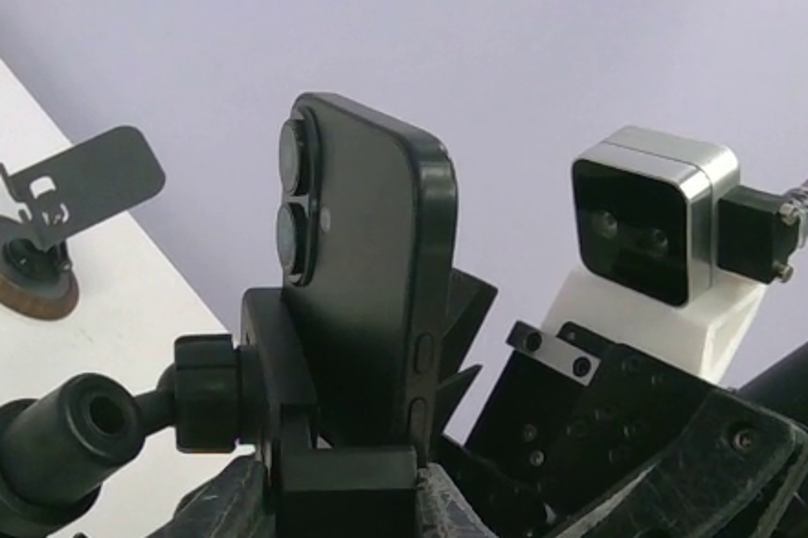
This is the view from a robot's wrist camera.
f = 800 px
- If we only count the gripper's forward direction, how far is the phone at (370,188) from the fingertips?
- I'd say 0.027 meters.
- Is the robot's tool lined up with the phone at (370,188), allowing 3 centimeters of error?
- no
